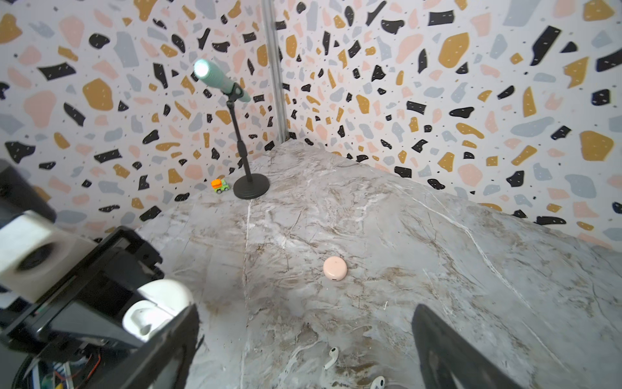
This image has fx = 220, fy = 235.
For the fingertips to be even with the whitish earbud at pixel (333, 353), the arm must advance 14.1 centimetres.
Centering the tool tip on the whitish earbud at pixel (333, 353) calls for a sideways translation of 4.7 centimetres to the right.
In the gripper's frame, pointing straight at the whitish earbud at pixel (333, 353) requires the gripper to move down.
